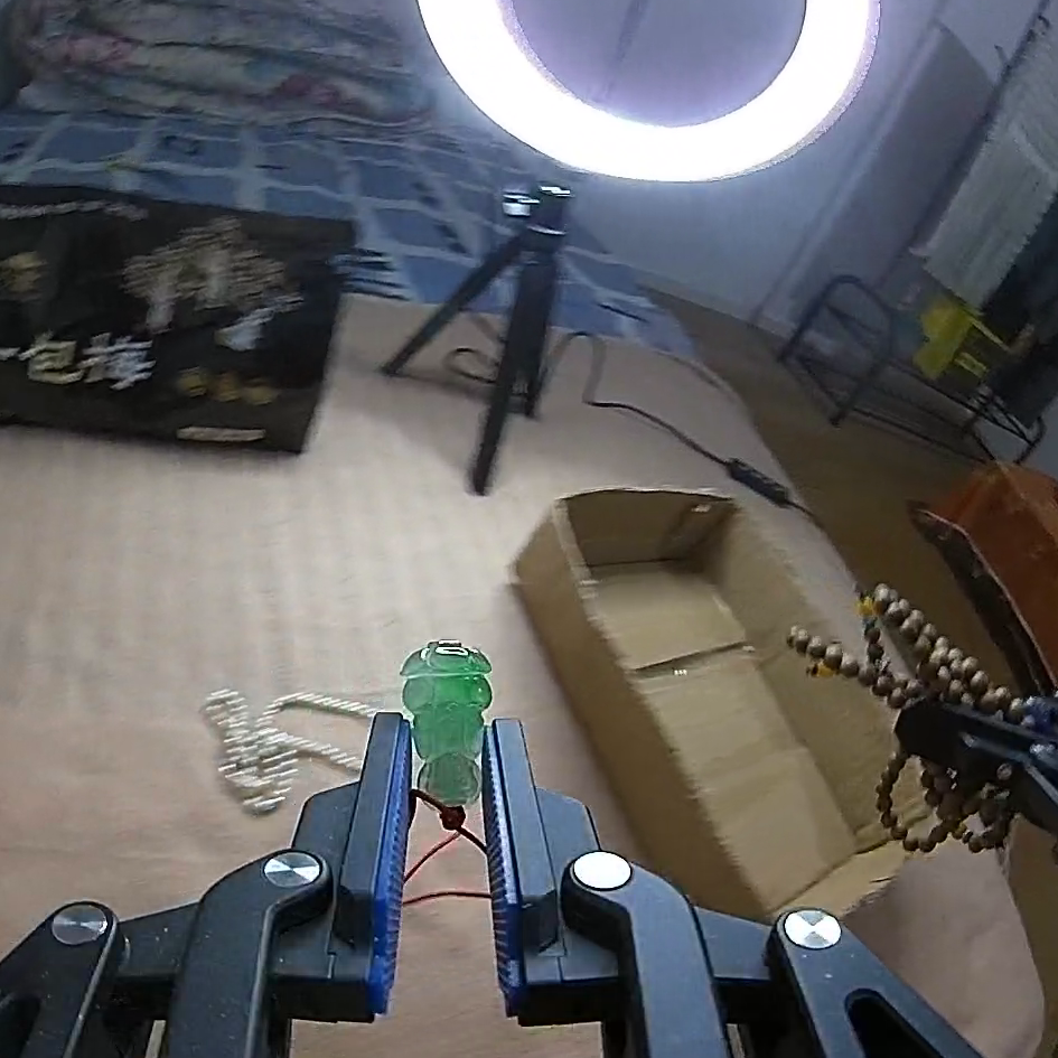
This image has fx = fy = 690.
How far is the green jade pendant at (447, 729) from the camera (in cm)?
12.8
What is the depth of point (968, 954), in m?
0.32
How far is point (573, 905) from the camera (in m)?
0.07
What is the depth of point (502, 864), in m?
0.08
